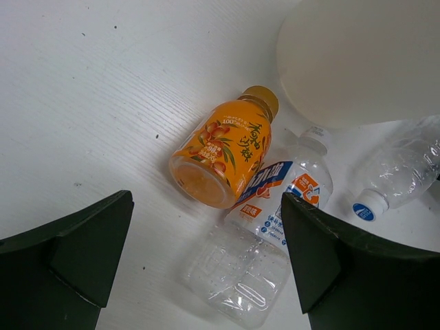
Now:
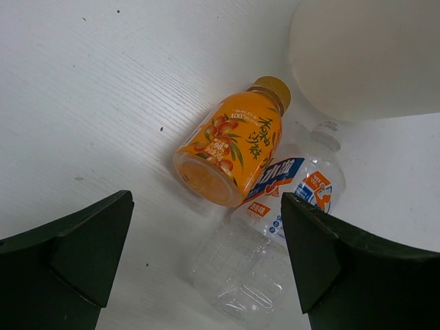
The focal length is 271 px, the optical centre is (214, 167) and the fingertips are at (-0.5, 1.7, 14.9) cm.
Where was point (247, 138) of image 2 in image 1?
[238, 141]
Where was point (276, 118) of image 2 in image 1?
[265, 123]
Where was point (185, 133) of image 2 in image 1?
[179, 140]
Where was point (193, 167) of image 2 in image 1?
[188, 170]
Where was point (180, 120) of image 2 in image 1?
[174, 128]
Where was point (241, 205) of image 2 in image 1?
[234, 207]
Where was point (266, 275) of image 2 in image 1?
[259, 273]
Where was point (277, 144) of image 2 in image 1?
[267, 148]
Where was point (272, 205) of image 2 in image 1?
[263, 207]
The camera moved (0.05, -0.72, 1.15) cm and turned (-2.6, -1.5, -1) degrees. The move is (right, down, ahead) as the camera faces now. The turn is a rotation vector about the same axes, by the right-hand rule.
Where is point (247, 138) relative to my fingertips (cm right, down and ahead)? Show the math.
Match in image 1: (238, 141)
Lens distortion: small
Without the rotation = (238, 141) rotated by (2.6, 1.5, 1) degrees = (246, 129)
Parallax in y = 129 − 138 = -9 px, too small to triangulate
Estimated depth ≈ 19.2 cm
Right of the camera = (x − centre x) × depth ÷ focal length = (247 − 214) × 19.2 ÷ 271 = 2.3 cm
Down from the camera = (y − centre y) × depth ÷ focal length = (138 − 167) × 19.2 ÷ 271 = -2.1 cm
From the fingertips = (right, down, depth) − fingertips = (2.3, -2.1, 19.2) − (-0.5, 1.7, 14.9) = (2.8, -3.8, 4.3) cm
If I closed now, would that point be between the fingertips? no
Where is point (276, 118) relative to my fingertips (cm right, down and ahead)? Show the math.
Match in image 1: (265, 123)
Lens distortion: small
Without the rotation = (265, 123) rotated by (2.6, 1.5, 1) degrees = (274, 111)
Parallax in y = 111 − 118 = -7 px, too small to triangulate
Estimated depth ≈ 21.1 cm
Right of the camera = (x − centre x) × depth ÷ focal length = (276 − 214) × 21.1 ÷ 271 = 4.8 cm
Down from the camera = (y − centre y) × depth ÷ focal length = (118 − 167) × 21.1 ÷ 271 = -3.8 cm
From the fingertips = (right, down, depth) − fingertips = (4.8, -3.8, 21.1) − (-0.5, 1.7, 14.9) = (5.3, -5.5, 6.2) cm
If I closed now, would that point be between the fingertips? no
